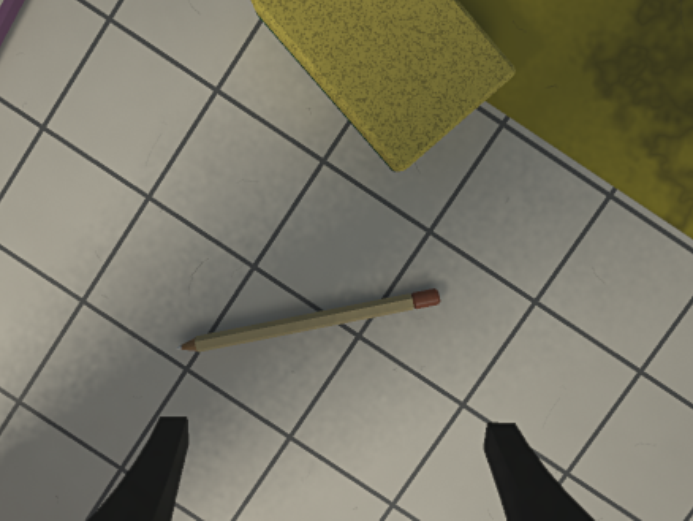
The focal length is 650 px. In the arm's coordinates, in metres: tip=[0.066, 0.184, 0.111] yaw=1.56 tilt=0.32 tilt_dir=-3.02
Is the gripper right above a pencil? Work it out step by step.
Pencil: pixel (314, 320)
Where the gripper would land: (334, 329)
Offset right in the image ≈ -0.009 m
Offset up in the image ≈ 0.005 m
Image right, in the arm's axes = (cos(yaw), sin(yaw)) = (cos(1.56), sin(1.56)) = (0.011, 1.000)
Image up, in the arm's axes = (-sin(yaw), cos(yaw)) = (-1.000, 0.011)
Move = offset right · image right + offset up · image up = -0.009 · (0.011, 1.000) + 0.005 · (-1.000, 0.011) = (-0.005, -0.009) m
New position = tip + move = (0.066, 0.184) + (-0.005, -0.009) = (0.061, 0.175) m
Length of the move = √((-0.005)² + (-0.009)²) = 0.010 m
Lined up (within 0.02 m)? 0.010 < 0.02, so yes
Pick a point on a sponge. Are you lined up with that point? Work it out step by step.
Sponge: pixel (383, 45)
Where the gripper would land: (334, 329)
Offset right in the image ≈ 0.016 m
Offset up in the image ≈ 0.120 m
Image right, in the arm's axes = (cos(yaw), sin(yaw)) = (cos(1.56), sin(1.56)) = (0.011, 1.000)
Image up, in the arm's axes = (-sin(yaw), cos(yaw)) = (-1.000, 0.011)
Move = offset right · image right + offset up · image up = 0.016 · (0.011, 1.000) + 0.120 · (-1.000, 0.011) = (-0.120, 0.017) m
New position = tip + move = (0.066, 0.184) + (-0.120, 0.017) = (-0.054, 0.201) m
Length of the move = √((-0.120)² + 0.017²) = 0.121 m
Lined up (within 0.02 m)? 0.121 ≥ 0.02, so no
